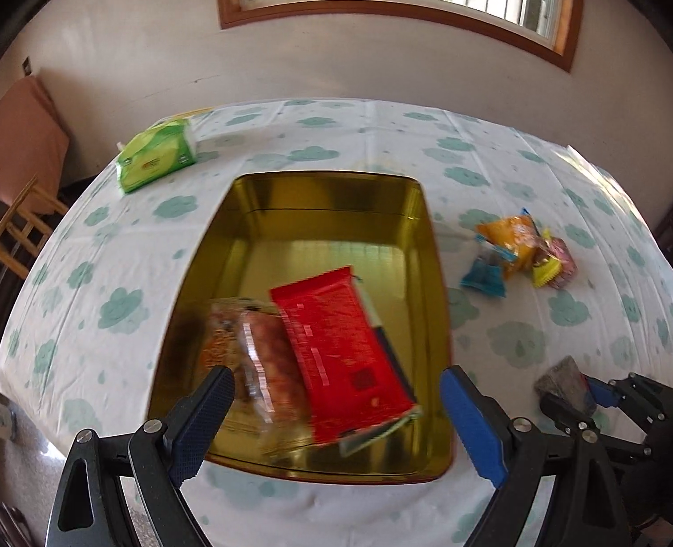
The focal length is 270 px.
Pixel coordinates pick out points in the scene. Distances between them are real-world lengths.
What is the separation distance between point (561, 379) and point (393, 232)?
8.02 inches

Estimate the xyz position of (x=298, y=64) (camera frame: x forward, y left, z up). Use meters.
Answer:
(0.924, 0.161, 0.910)

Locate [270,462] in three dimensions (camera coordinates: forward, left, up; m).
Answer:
(0.144, 0.043, -0.122)

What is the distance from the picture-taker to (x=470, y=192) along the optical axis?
0.306 meters

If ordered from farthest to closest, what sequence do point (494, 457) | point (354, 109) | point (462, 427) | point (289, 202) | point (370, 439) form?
point (354, 109), point (289, 202), point (370, 439), point (462, 427), point (494, 457)

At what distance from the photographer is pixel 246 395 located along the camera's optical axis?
15.9cm

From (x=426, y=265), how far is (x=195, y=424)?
0.187 metres

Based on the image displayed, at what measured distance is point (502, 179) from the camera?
13.00 inches

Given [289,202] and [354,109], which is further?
[354,109]

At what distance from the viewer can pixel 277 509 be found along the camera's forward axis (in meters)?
0.125

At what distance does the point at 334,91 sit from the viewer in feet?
3.333

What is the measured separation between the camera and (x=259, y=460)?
5.67 inches

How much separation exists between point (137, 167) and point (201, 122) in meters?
0.226

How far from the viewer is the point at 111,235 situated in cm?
27.9

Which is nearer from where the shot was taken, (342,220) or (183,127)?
(342,220)

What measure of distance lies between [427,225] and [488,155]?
294 mm

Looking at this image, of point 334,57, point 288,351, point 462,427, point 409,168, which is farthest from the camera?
point 334,57

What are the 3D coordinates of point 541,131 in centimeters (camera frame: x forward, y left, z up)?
(92.9, -100.4, 72.3)

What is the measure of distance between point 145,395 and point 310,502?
0.152 metres

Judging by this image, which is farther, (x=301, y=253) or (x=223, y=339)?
(x=301, y=253)

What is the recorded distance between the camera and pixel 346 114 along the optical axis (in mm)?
442

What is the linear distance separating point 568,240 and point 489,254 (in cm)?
18.1

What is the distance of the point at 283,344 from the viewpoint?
16.7 centimetres
